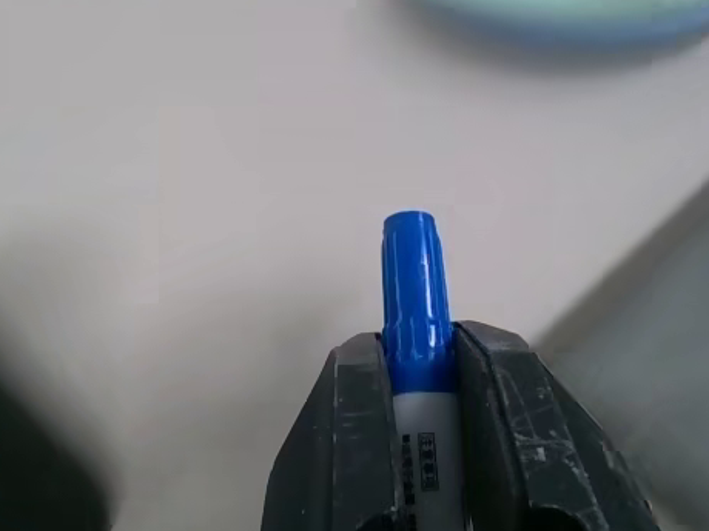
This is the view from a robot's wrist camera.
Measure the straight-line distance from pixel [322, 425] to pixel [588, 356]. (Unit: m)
0.119 metres.
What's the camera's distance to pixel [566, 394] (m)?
0.074 metres.
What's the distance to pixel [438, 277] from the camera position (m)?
0.105 metres.
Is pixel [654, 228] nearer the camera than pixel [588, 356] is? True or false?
False.
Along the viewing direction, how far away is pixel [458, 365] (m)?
0.093 metres.
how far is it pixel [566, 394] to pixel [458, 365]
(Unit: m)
0.022 metres.
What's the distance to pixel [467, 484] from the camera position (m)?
0.083 metres.
